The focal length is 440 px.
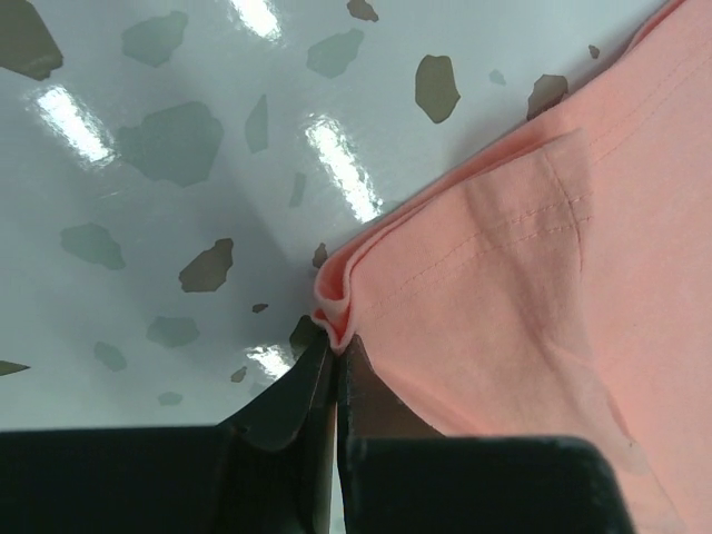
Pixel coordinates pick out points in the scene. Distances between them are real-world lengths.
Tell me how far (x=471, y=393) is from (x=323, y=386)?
90 millimetres

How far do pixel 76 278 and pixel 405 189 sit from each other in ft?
0.33

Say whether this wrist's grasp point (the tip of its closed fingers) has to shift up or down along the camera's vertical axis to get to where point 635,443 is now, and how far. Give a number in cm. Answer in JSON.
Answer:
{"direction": "down", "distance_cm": 6.2}

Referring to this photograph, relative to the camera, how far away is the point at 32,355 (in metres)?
0.13

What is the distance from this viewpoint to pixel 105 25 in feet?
0.33

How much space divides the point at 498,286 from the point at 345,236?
58mm

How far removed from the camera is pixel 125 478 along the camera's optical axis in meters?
0.03

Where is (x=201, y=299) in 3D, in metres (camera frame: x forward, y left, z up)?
(0.134, 0.050, -0.009)

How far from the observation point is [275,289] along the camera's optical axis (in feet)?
0.46

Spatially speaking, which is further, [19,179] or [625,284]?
[625,284]

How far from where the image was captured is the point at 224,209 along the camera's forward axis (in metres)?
0.12

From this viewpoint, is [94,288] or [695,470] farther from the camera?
[695,470]

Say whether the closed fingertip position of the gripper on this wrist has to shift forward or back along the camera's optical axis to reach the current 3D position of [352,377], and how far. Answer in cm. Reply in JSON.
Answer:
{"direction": "back", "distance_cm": 4.7}

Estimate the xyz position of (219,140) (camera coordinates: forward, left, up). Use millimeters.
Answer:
(118, 39, 35)

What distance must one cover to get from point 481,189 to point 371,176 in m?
0.04

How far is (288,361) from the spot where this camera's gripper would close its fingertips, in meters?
0.02

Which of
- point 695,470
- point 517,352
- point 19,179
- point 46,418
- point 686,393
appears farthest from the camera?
point 695,470

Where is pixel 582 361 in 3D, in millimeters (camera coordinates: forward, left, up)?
(175, -89, -37)

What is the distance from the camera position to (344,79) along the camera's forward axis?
0.12 m

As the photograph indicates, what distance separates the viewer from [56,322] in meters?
0.12

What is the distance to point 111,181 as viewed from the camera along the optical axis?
0.11m

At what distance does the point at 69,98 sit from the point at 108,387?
86 millimetres

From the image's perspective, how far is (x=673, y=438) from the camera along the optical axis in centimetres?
23.2

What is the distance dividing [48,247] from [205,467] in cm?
11.4

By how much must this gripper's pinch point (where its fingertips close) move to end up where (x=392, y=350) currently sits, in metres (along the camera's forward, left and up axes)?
(0.005, -0.018, -0.004)

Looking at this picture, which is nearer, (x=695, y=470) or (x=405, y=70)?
(x=405, y=70)

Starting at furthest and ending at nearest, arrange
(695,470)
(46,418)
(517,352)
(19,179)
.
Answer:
(695,470), (517,352), (46,418), (19,179)
